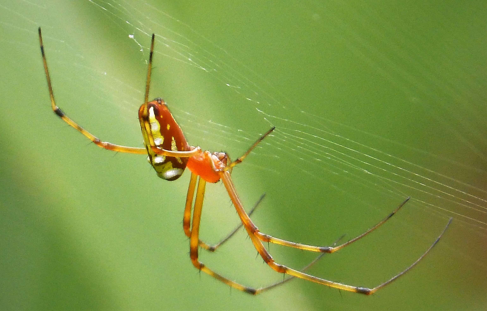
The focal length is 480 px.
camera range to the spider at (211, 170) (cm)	3.1
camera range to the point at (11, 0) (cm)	4.3
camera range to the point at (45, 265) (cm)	4.3
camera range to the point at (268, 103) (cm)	4.4
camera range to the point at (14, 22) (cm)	4.3
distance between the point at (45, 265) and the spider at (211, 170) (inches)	0.8
